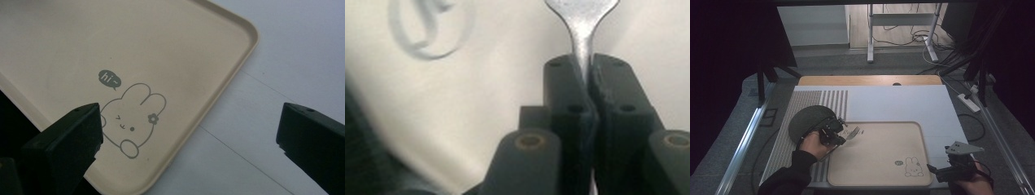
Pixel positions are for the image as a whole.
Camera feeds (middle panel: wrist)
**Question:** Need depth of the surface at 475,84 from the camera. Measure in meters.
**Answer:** 0.143 m.

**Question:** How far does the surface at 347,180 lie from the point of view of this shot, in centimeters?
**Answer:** Around 12.6 cm.

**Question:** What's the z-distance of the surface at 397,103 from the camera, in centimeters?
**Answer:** Roughly 14.3 cm from the viewpoint.

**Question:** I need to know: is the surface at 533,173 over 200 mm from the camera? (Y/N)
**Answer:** N

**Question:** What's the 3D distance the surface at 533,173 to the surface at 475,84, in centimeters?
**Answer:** Around 7.8 cm, point to point.

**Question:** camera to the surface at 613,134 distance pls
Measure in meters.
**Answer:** Close to 0.083 m.

